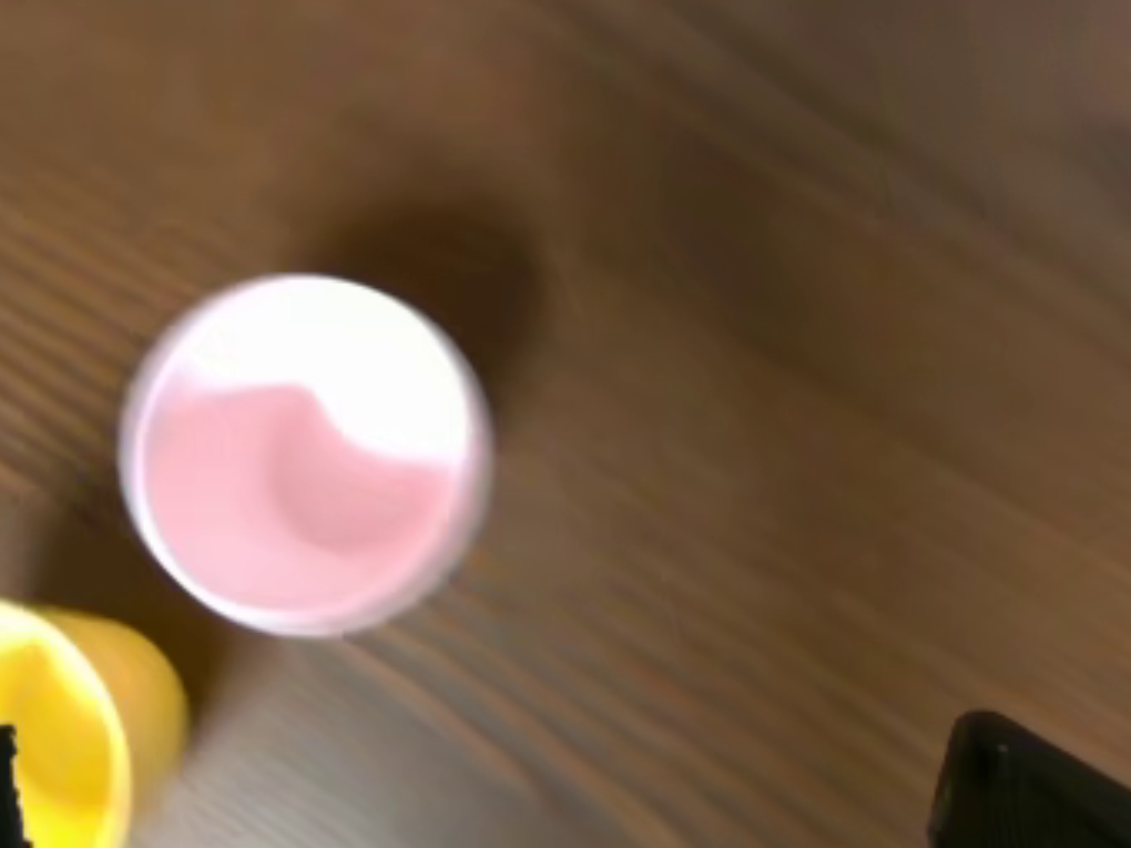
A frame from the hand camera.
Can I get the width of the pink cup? Roughly 8.3 cm.
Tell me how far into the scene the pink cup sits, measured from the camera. Roughly 27.9 cm.
